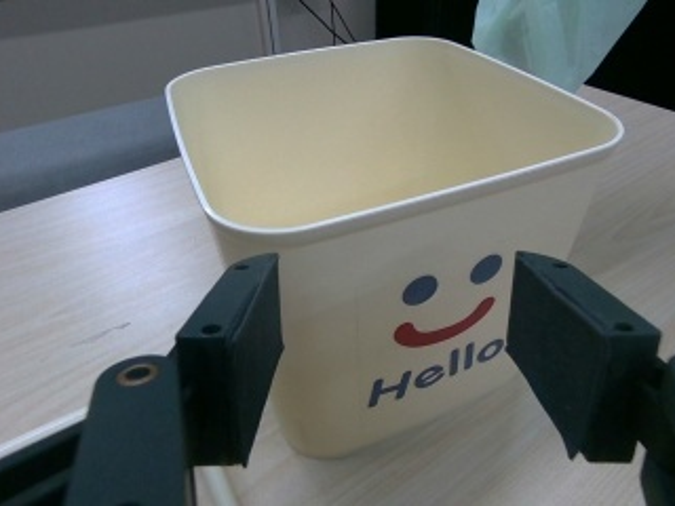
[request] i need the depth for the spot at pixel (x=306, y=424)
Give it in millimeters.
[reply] 196 mm
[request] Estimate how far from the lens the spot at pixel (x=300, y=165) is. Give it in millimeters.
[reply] 277 mm
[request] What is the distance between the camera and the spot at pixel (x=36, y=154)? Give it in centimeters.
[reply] 195.0 cm
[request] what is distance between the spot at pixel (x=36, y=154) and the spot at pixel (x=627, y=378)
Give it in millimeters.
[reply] 2325 mm
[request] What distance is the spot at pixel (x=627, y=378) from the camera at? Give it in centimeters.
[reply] 6.8 cm
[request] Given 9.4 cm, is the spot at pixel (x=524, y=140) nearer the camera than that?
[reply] nope
